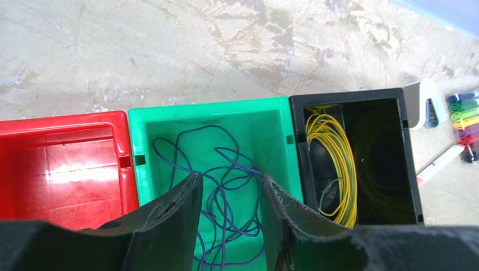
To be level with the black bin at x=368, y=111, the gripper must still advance 11.4 cm.
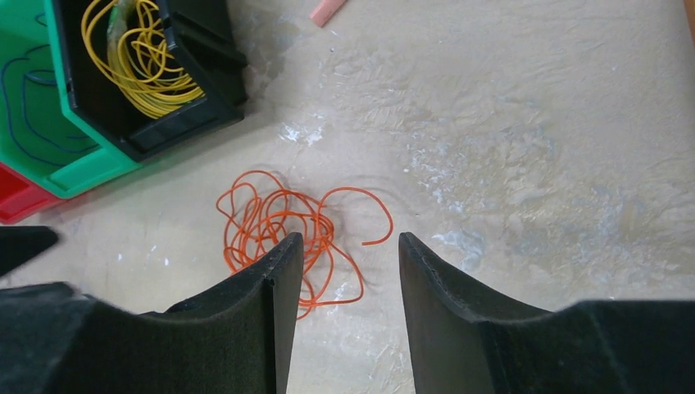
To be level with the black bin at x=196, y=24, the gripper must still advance 17.1 cm.
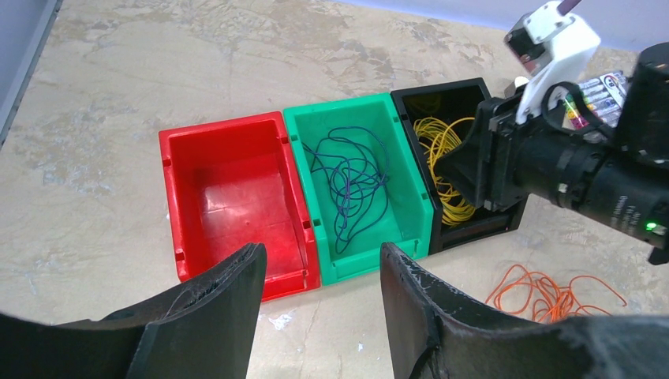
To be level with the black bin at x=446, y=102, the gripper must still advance 28.6 cm.
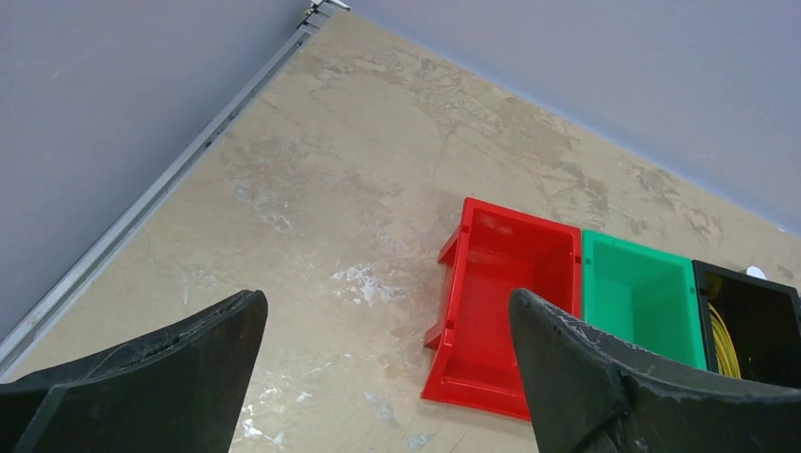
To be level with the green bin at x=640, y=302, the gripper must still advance 15.9 cm.
